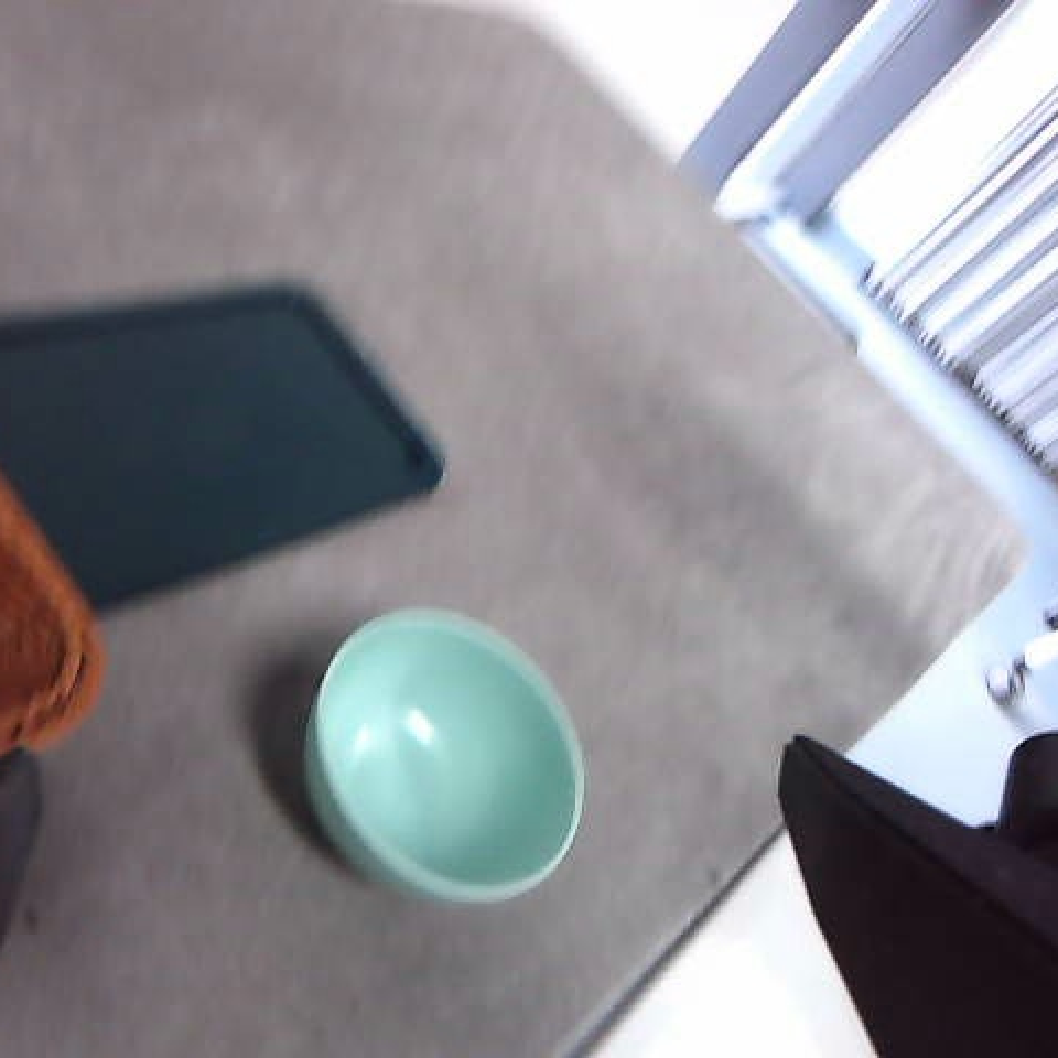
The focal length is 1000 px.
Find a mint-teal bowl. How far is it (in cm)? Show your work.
Pixel: (446, 772)
Endpoints: (445, 611), (445, 898)
Apparent size = 898 - 611 = 287 px
Actual size: about 12.1 cm
Distance = focal length * actual size / apparent size = 1000 * 12.1 / 287 = 42.2 cm
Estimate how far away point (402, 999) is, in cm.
38.8
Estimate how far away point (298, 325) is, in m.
0.588
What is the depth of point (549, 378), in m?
0.690
